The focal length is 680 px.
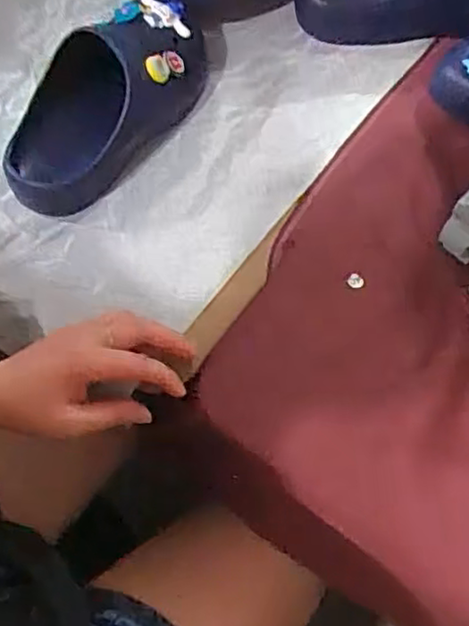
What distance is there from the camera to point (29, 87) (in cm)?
64.3

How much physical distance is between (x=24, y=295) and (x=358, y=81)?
0.41 metres

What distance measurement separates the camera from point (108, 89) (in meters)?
0.58

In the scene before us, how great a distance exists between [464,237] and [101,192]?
31.2 centimetres

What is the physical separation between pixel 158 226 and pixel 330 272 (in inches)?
6.06

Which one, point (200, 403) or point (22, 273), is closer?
point (200, 403)

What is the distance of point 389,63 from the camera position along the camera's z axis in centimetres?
72.9

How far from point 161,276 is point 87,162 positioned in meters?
0.12

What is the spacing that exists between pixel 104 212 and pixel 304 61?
0.909ft

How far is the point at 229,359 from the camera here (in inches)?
21.10

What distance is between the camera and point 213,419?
50.9cm

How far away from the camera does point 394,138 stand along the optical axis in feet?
2.15

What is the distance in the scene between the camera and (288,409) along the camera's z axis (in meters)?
0.51

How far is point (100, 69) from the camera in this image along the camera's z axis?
57.4cm

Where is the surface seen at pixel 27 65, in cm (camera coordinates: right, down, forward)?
(-20.9, -24.9, 67.1)

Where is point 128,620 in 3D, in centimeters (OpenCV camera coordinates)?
(-8.3, 24.0, 54.1)

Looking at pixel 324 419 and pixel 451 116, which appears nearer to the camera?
pixel 324 419

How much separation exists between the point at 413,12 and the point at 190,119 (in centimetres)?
28.2

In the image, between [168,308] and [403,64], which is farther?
[403,64]

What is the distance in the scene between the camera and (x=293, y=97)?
0.68 meters

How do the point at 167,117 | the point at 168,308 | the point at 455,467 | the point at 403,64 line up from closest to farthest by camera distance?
the point at 455,467 → the point at 168,308 → the point at 167,117 → the point at 403,64

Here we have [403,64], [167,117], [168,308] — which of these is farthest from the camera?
[403,64]

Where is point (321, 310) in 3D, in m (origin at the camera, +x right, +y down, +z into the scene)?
(0.072, -0.002, 0.563)
